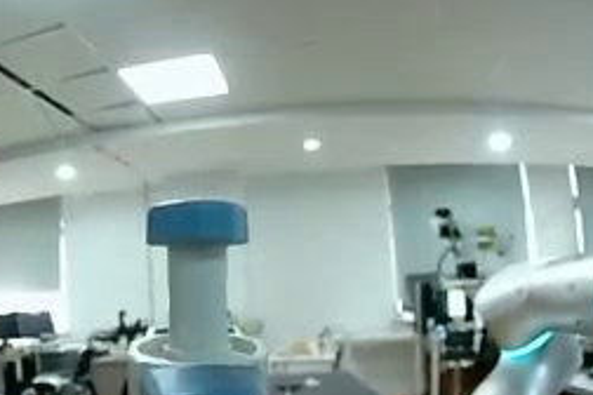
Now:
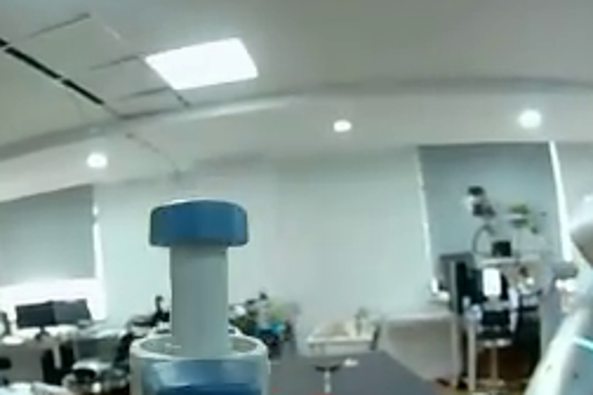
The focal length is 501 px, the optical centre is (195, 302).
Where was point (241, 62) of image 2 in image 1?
[212, 78]
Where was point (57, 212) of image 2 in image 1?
[24, 223]
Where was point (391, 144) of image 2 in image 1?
[360, 163]
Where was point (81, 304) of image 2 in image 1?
[44, 317]
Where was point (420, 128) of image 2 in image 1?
[389, 147]
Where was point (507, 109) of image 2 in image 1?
[477, 130]
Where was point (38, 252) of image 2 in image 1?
[4, 263]
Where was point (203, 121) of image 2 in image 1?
[173, 136]
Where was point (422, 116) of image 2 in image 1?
[392, 137]
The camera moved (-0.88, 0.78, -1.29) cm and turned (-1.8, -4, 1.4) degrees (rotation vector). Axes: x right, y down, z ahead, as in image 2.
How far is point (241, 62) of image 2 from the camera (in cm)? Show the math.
Match in image 1: (212, 78)
Lens distortion: too large to triangulate
Depth by eye ≈ 288.8 cm
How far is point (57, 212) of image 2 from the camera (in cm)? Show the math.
Match in image 1: (24, 223)
Lens distortion: too large to triangulate
Depth by eye ≈ 582.5 cm
